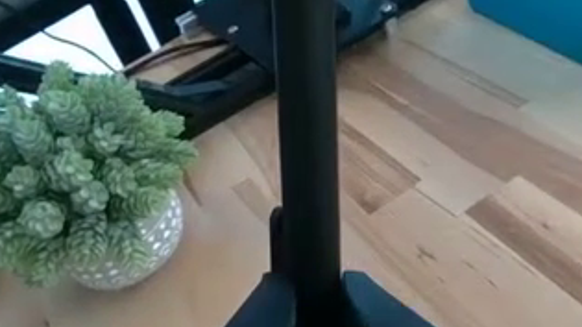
Checking: how far is the dark thin stick at 303,141 from my camera right now, in meters?
about 0.093 m
Checking: how far is pixel 100,270 from my camera right now, in meters?
about 0.377 m
Checking: how far is pixel 261,307 from my camera right now, in meters?
about 0.089 m
